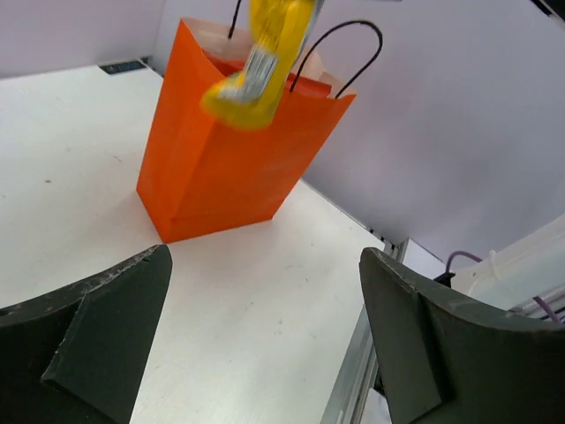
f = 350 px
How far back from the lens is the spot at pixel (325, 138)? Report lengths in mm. about 500 mm
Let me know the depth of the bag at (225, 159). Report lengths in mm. about 410 mm
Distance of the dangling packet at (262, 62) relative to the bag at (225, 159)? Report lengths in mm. about 207 mm
